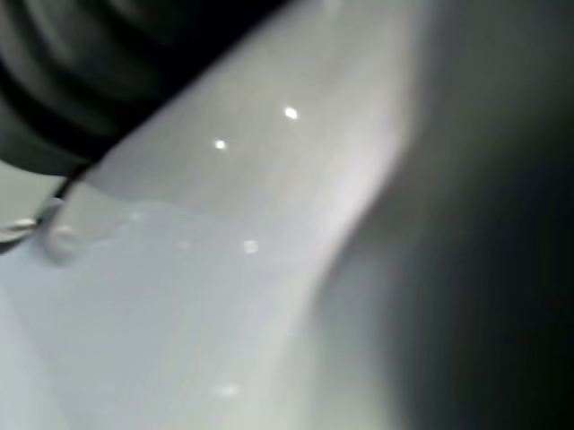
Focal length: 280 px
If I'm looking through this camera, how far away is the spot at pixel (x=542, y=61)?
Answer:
approx. 75 mm
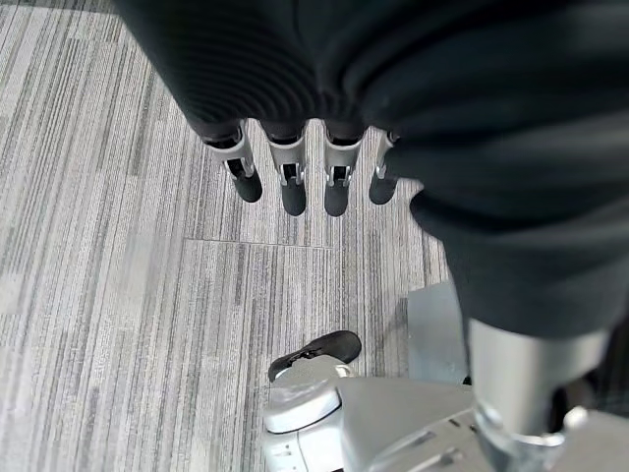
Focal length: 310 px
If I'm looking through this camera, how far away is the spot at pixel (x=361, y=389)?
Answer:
approx. 238 mm
